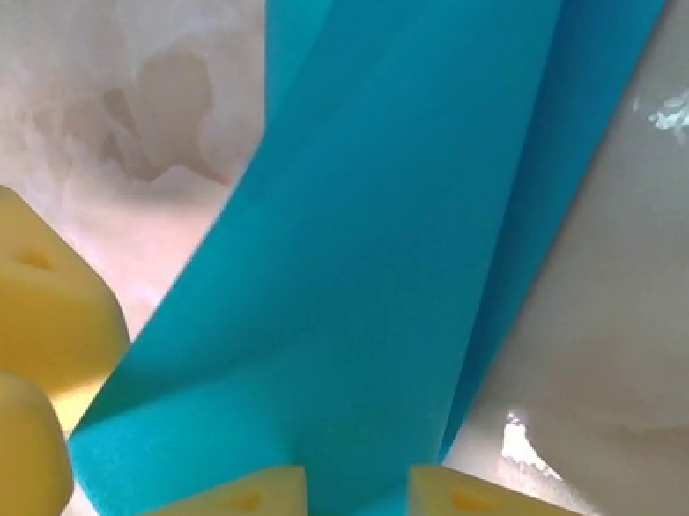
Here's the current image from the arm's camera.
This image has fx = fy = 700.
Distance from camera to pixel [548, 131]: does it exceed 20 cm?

No.

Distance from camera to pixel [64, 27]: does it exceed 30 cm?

No.

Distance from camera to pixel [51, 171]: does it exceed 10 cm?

Yes.

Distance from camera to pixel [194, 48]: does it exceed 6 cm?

Yes.

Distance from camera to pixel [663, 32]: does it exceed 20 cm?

No.

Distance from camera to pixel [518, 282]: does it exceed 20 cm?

No.

